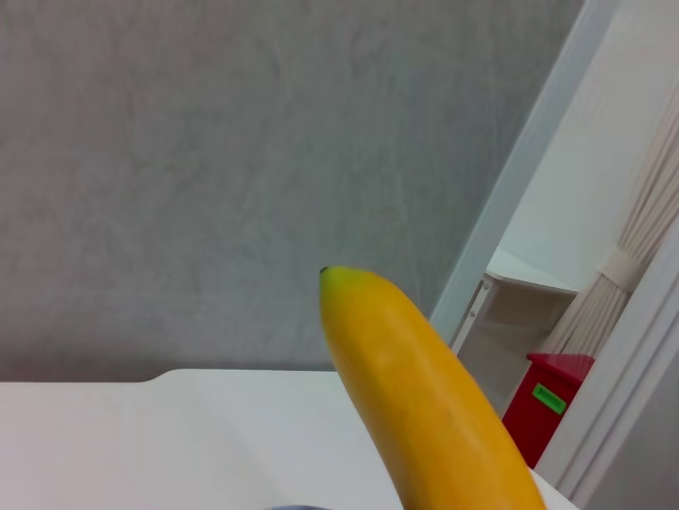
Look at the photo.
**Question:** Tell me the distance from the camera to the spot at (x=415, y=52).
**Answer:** Roughly 0.64 m from the viewpoint.

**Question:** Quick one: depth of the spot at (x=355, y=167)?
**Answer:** I'd say 0.67 m.

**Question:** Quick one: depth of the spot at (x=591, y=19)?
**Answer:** Around 0.75 m.

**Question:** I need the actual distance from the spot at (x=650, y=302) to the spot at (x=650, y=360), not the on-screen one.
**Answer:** I get 0.12 m.

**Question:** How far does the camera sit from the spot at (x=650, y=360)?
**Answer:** I'd say 1.36 m.

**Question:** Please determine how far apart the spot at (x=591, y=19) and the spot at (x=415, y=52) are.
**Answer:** I get 0.26 m.

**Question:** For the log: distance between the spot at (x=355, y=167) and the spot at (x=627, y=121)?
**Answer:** Somewhere around 1.47 m.

